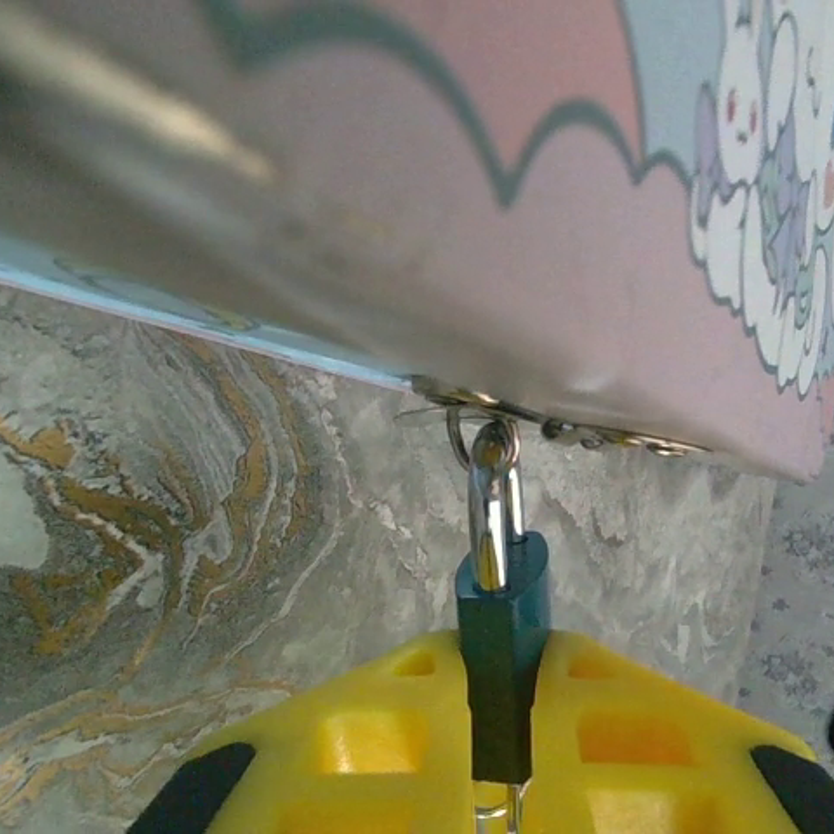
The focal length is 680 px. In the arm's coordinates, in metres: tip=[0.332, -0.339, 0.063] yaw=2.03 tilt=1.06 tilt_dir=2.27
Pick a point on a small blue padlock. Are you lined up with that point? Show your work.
Small blue padlock: at (504, 647)
Spot straight below the gripper: (267, 591)
Offset right in the image ≈ -0.011 m (as if seen from straight overhead; perspective puts the point's pixel right of the landing spot)
Offset up in the image ≈ 0.012 m (as if seen from straight overhead; perspective puts the point's pixel below the landing spot)
Image right, in the arm's axes = (cos(yaw), sin(yaw)) = (cos(2.03), sin(2.03)) = (-0.443, 0.896)
Image up, in the arm's axes = (-sin(yaw), cos(yaw)) = (-0.896, -0.443)
Move = offset right × image right + offset up × image up = -0.011 × (-0.443, 0.896) + 0.012 × (-0.896, -0.443) = (-0.006, -0.015) m
Goal = tip + move = (0.332, -0.339) + (-0.006, -0.015) = (0.326, -0.354) m
Distance to move = √((-0.006)² + (-0.015)²) = 0.016 m
Lined up (within 0.02 m)? 0.016 < 0.02, so yes
